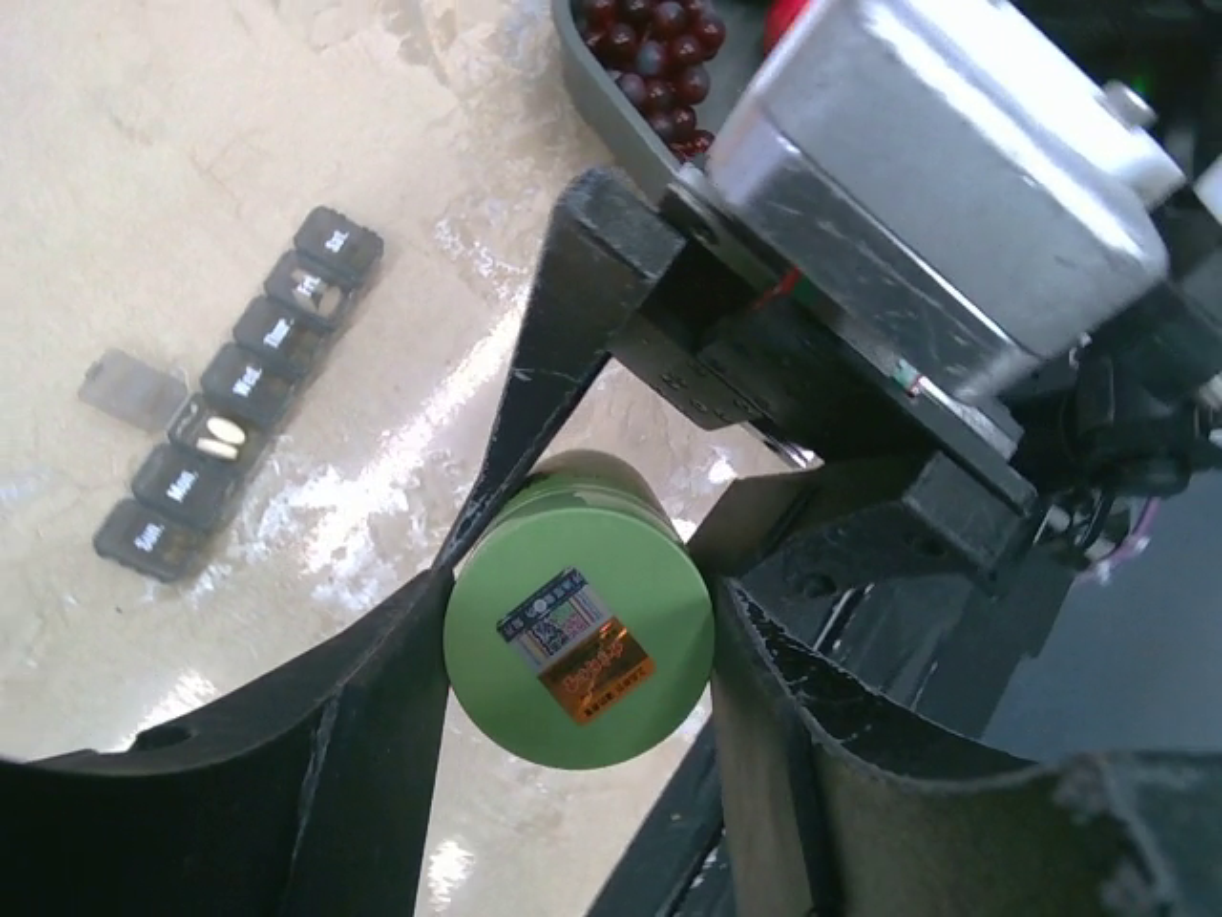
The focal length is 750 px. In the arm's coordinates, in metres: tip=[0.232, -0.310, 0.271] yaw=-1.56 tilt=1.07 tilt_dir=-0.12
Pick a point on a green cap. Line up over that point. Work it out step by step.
Green cap: at (577, 637)
Spot straight below the gripper: (582, 587)
Error right in the picture ≈ -0.003 m
Error up in the picture ≈ -0.009 m
Picture right, in the arm's axes = (cos(yaw), sin(yaw)) = (cos(-1.56), sin(-1.56)) = (0.011, -1.000)
Picture up, in the arm's axes = (-sin(yaw), cos(yaw)) = (1.000, 0.011)
Move = error right · picture right + error up · picture up = -0.003 · (0.011, -1.000) + (-0.009) · (1.000, 0.011) = (-0.009, 0.003) m
New position = tip + move = (0.232, -0.310) + (-0.009, 0.003) = (0.223, -0.307) m
Length of the move = √((-0.009)² + 0.003²) = 0.009 m
Lined up before the move (within 0.02 m)? 0.009 < 0.02, so yes
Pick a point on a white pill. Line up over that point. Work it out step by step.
White pill: at (220, 430)
Spot straight below the gripper: (582, 587)
Error right in the picture ≈ -0.134 m
Error up in the picture ≈ 0.086 m
Picture right, in the arm's axes = (cos(yaw), sin(yaw)) = (cos(-1.56), sin(-1.56)) = (0.011, -1.000)
Picture up, in the arm's axes = (-sin(yaw), cos(yaw)) = (1.000, 0.011)
Move = error right · picture right + error up · picture up = -0.134 · (0.011, -1.000) + 0.086 · (1.000, 0.011) = (0.085, 0.135) m
New position = tip + move = (0.232, -0.310) + (0.085, 0.135) = (0.317, -0.175) m
Length of the move = √(0.085² + 0.135²) = 0.160 m
Lined up before the move (within 0.02 m)? 0.160 ≥ 0.02, so no
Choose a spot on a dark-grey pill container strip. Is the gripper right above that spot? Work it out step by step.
Dark-grey pill container strip: at (239, 392)
Spot straight below the gripper: (582, 587)
Error right in the picture ≈ -0.123 m
Error up in the picture ≈ 0.102 m
Picture right, in the arm's axes = (cos(yaw), sin(yaw)) = (cos(-1.56), sin(-1.56)) = (0.011, -1.000)
Picture up, in the arm's axes = (-sin(yaw), cos(yaw)) = (1.000, 0.011)
Move = error right · picture right + error up · picture up = -0.123 · (0.011, -1.000) + 0.102 · (1.000, 0.011) = (0.101, 0.124) m
New position = tip + move = (0.232, -0.310) + (0.101, 0.124) = (0.333, -0.186) m
Length of the move = √(0.101² + 0.124²) = 0.160 m
Lined up (within 0.02 m)? 0.160 ≥ 0.02, so no
